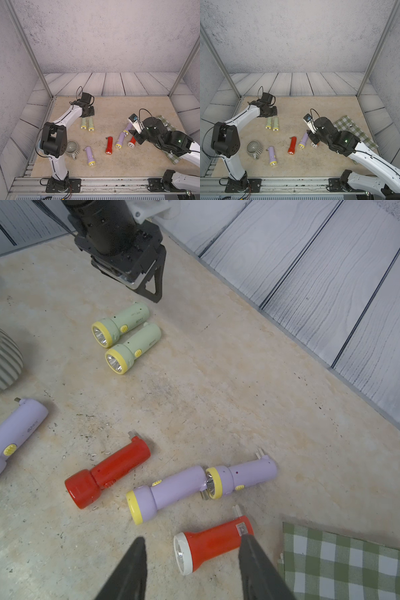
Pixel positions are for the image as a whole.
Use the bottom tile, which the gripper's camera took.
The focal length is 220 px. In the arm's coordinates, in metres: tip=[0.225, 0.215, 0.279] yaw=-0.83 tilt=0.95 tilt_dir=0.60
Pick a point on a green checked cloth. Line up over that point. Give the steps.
Green checked cloth: pixel (344, 564)
Where the gripper would land: (162, 537)
Gap right in the picture: about 0.279 m
Gap up in the picture: about -0.031 m
Picture right, in the arm's axes = (cos(yaw), sin(yaw)) = (cos(-0.83), sin(-0.83)) = (0.675, -0.738)
Picture up, in the arm's axes = (-sin(yaw), cos(yaw)) = (0.738, 0.675)
Move = gap right * picture right + gap up * picture up = 0.279 * (0.675, -0.738) + (-0.031) * (0.738, 0.675) = (0.165, -0.227) m
Target = tip + move = (0.225, 0.215) + (0.165, -0.227) = (0.390, -0.012) m
Distance to move = sqrt(0.165^2 + (-0.227)^2) = 0.281 m
Lined up before moving (within 0.02 m)? 0.281 >= 0.02, so no
